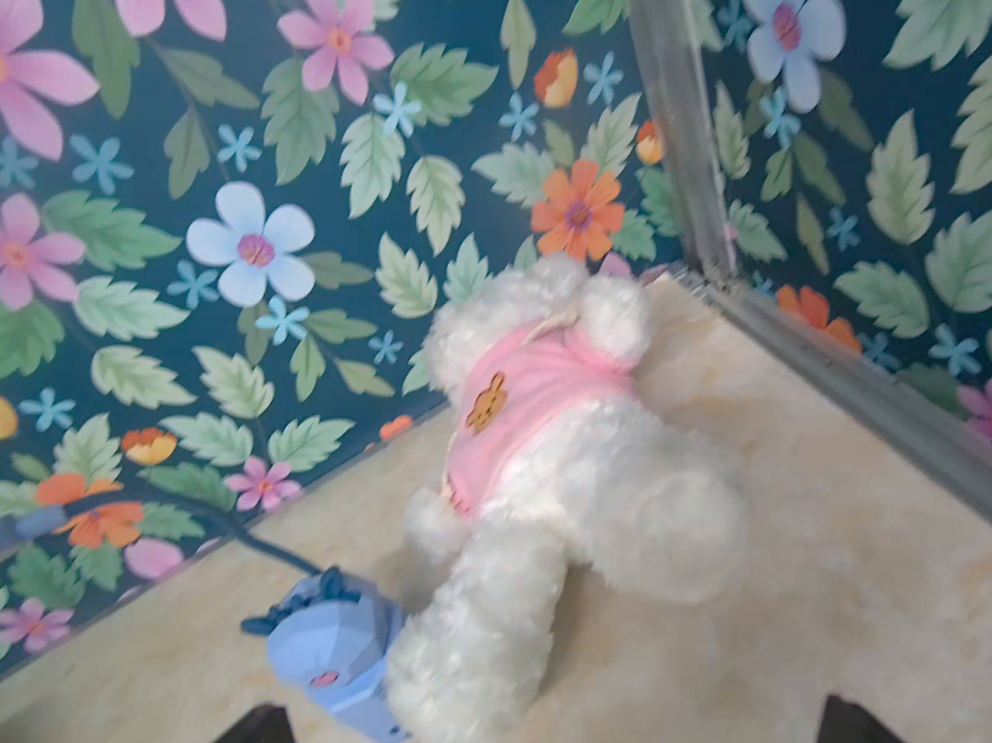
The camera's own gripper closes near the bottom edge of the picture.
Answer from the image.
side-to-side offset of the pink shirt @ (564, 486) from fingertips
(in centimeters)

1.4 right

How far must you still advance to be level with the pink shirt @ (564, 486) in centimeters? Number only.

16.2

